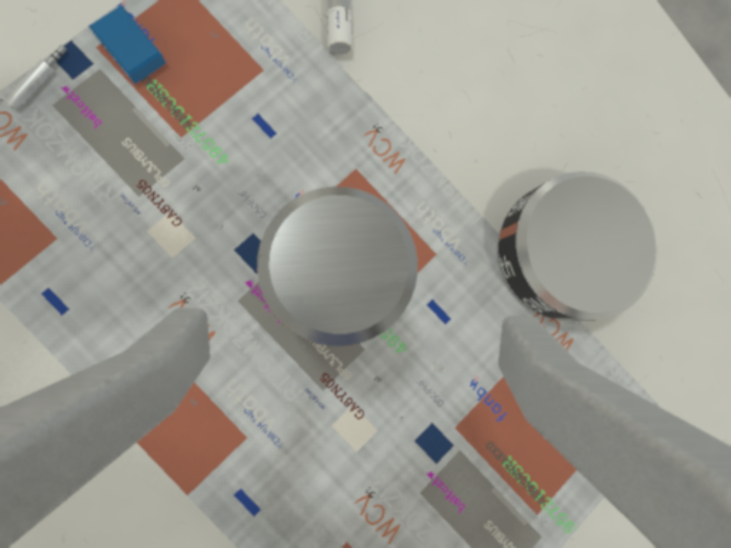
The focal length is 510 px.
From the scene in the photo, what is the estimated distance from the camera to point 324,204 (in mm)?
164

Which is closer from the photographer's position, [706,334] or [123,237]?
[123,237]

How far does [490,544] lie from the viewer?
293 mm

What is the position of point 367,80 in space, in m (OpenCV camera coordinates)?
(0.001, -0.120, 0.314)

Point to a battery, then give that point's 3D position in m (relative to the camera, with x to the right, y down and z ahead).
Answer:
[339,26], at (-0.016, -0.146, 0.298)

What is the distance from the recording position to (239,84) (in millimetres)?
301

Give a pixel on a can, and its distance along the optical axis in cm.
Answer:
(337,266), 16.3 cm

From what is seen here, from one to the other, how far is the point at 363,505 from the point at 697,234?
0.274 meters

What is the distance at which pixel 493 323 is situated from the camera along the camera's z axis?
1.007ft

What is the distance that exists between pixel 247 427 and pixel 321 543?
0.076 meters

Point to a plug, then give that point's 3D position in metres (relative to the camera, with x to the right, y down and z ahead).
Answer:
[33, 80], at (-0.182, -0.106, 0.279)

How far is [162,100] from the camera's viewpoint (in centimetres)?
29.4

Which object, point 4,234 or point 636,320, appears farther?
point 636,320

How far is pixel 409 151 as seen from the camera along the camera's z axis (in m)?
0.311

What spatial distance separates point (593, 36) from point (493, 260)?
6.67 inches

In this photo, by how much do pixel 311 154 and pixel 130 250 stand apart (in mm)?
117

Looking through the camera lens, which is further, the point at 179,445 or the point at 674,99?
the point at 674,99

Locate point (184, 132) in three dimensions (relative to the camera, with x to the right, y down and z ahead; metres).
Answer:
(-0.105, -0.082, 0.294)

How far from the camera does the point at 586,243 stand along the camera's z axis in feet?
0.926

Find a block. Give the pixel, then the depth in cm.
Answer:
(127, 44), 28.2 cm

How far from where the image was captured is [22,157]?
0.922ft
